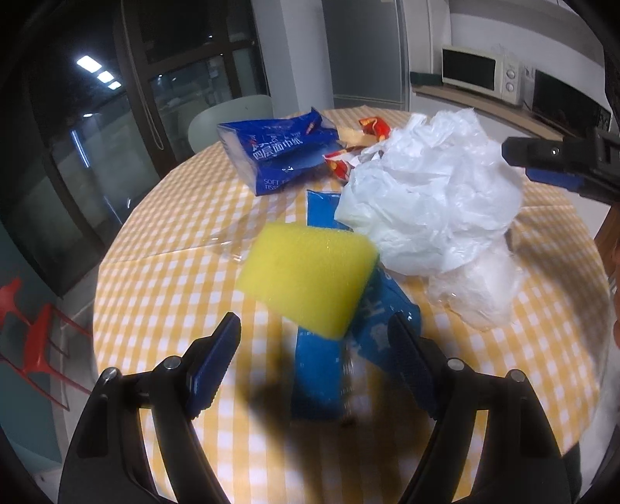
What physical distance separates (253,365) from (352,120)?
52.3 centimetres

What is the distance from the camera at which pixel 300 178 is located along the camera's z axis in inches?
11.80

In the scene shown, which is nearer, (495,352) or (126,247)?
(495,352)

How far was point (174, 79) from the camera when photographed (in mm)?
1134

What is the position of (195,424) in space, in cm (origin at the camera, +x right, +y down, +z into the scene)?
(-7.8, 11.1, 11.3)

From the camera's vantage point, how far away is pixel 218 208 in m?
0.281

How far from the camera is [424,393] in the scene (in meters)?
0.066

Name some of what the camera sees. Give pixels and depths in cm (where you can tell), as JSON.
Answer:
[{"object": "microwave", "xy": [481, 72]}, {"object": "yellow checked cloth", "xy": [162, 295], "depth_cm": 19.3}, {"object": "blue tissue pack", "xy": [278, 151], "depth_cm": 23.7}, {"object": "crumpled white plastic bag", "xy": [430, 202], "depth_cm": 11.2}, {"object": "yellow sponge", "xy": [305, 279], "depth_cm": 13.4}]

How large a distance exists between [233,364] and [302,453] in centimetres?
7.5

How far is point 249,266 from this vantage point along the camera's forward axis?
0.551ft

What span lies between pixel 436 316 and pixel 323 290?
0.087 metres

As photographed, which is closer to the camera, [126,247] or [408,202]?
[408,202]

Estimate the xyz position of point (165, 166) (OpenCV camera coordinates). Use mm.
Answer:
(-1110, -675, 1439)

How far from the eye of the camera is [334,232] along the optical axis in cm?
13.5

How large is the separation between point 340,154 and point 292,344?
7.42 inches

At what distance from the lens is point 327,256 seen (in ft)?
0.431

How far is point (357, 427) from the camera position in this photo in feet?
0.355

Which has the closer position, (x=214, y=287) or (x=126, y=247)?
(x=214, y=287)
